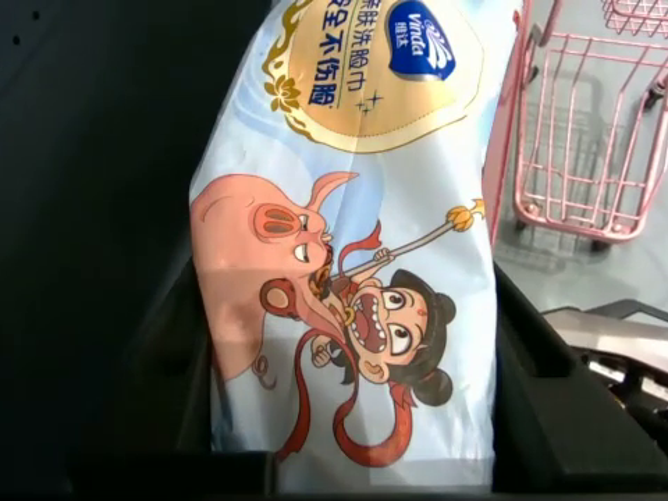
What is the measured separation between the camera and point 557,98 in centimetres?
138.1

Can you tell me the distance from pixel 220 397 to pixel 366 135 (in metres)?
0.07

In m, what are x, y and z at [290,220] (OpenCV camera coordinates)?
(-0.011, -0.007, 0.108)

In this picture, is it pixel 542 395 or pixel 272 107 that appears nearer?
pixel 542 395

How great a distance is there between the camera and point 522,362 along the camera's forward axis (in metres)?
0.10

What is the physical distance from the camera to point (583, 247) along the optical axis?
1.18 m

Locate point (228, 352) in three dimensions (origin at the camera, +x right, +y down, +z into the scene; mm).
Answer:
(-23, 22, 97)

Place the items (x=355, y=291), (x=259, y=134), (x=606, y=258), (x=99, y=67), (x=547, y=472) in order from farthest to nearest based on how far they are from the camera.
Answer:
(x=606, y=258) → (x=99, y=67) → (x=259, y=134) → (x=355, y=291) → (x=547, y=472)

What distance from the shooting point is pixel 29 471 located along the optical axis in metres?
0.20

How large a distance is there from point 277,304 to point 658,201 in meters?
1.43

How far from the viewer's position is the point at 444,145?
0.11 m

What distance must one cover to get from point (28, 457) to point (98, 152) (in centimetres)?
17.3

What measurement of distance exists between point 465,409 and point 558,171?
4.330 ft

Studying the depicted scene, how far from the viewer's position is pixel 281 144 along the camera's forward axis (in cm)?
11.9

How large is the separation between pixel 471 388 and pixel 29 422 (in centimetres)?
22.0

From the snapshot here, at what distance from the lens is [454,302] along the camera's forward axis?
96 mm

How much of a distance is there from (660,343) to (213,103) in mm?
957

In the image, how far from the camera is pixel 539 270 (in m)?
1.15

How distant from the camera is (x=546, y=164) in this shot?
128.9cm

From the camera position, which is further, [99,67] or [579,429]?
[99,67]

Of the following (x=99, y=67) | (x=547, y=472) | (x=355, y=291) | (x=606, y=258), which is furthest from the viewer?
(x=606, y=258)

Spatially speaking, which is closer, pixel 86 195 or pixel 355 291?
pixel 355 291

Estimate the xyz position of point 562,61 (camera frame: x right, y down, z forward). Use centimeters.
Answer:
(68.5, -56.9, 144.1)
